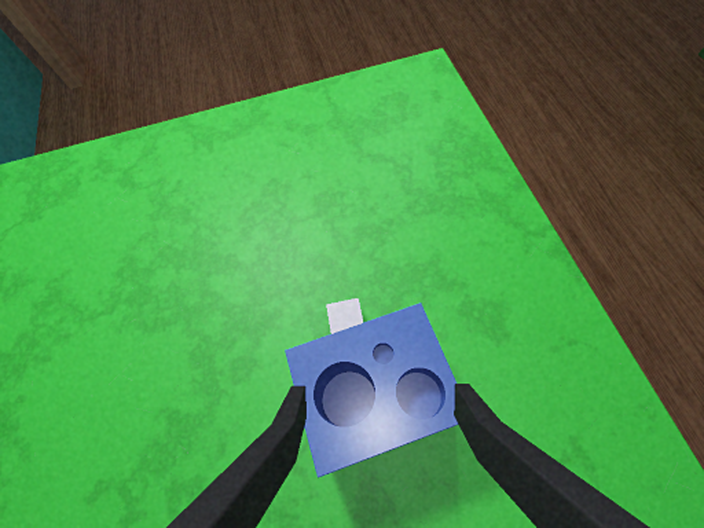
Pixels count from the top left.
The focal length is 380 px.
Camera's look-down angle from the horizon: 65 deg
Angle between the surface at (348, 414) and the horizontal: 0 deg
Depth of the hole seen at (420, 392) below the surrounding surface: 2 cm
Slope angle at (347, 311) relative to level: 0 deg
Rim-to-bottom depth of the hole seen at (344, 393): 4 cm
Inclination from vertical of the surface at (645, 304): 90 deg
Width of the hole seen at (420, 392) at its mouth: 3 cm
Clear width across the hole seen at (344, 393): 4 cm
